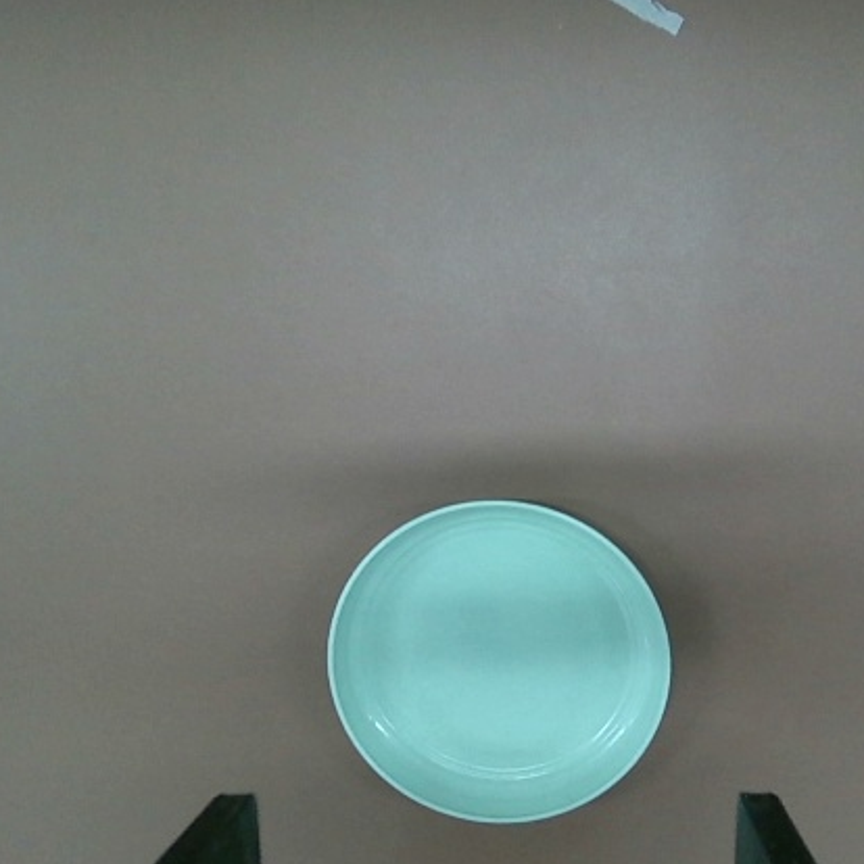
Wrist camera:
[request] Check whether the green plate measures more than 0.1 m from side to side. Reply YES or NO.
[reply] YES.
[request] The green plate — depth?
[reply] 0.482 m.
